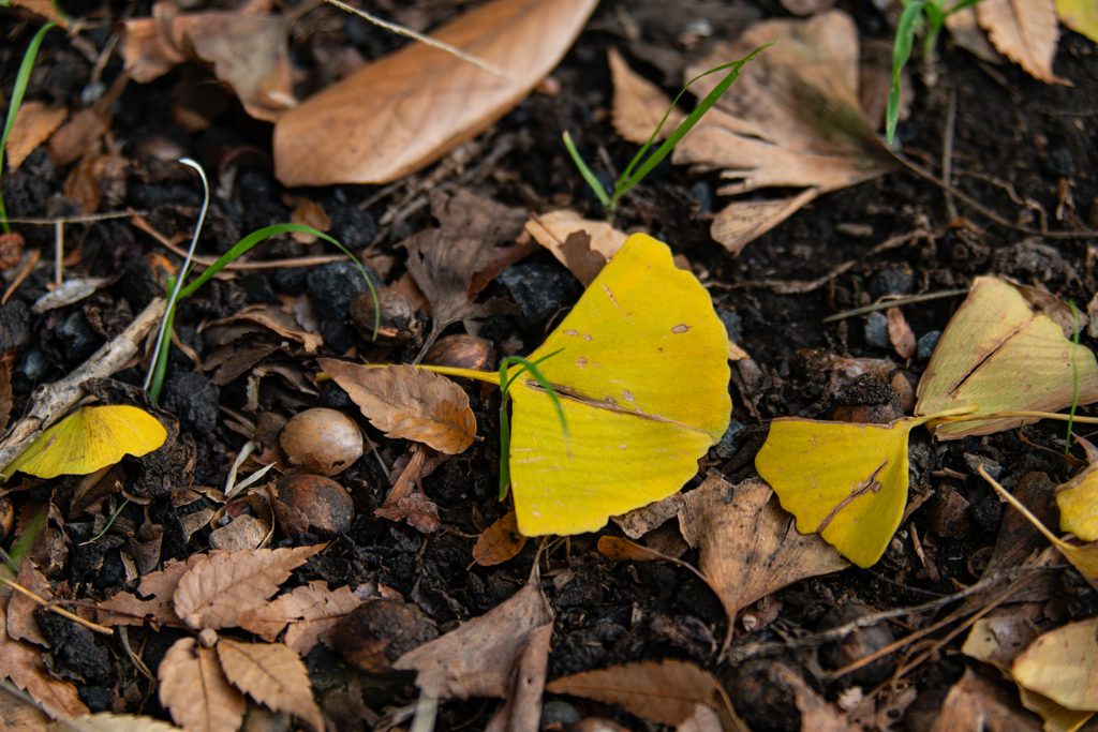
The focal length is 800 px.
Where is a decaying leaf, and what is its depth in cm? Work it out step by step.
Position in the image: (783, 122)
Edges: (728, 247), (835, 10)
Apparent size = √((835 − 728)² + (247 − 10)²) = 260 px
True size ≈ 7.1 cm
Distance from the camera = focal length × true size / apparent size = 800 × 7.1 / 260 = 21.8 cm
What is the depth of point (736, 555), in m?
0.161
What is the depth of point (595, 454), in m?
0.164
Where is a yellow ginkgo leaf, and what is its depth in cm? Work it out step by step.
Position in the image: (620, 397)
Edges: (540, 535), (683, 271)
Apparent size = √((683 − 540)² + (535 − 271)²) = 300 px
True size ≈ 6.3 cm
Distance from the camera = focal length × true size / apparent size = 800 × 6.3 / 300 = 16.8 cm
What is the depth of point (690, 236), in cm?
20.7
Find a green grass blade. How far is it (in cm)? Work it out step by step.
Position in the image: (683, 125)
Edges: (612, 199), (768, 43)
Apparent size = √((768 − 612)² + (199 − 43)²) = 221 px
True size ≈ 5.2 cm
Distance from the camera = focal length × true size / apparent size = 800 × 5.2 / 221 = 18.8 cm
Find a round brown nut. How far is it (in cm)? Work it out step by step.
Position in the image: (382, 633)
Edges: (336, 645), (430, 622)
Apparent size = √((430 − 336)² + (645 − 622)²) = 97 px
True size ≈ 1.9 cm
Distance from the camera = focal length × true size / apparent size = 800 × 1.9 / 97 = 15.7 cm
